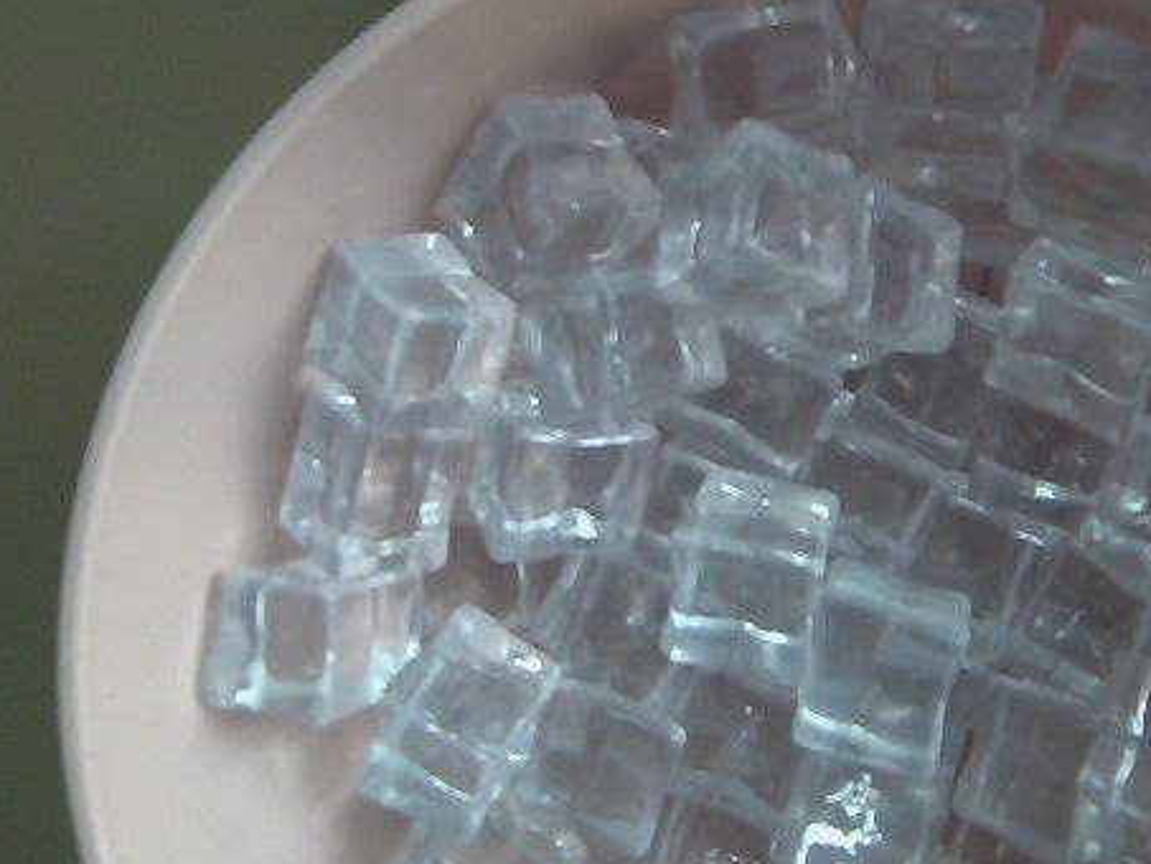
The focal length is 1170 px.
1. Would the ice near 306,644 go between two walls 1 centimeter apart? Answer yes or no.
no
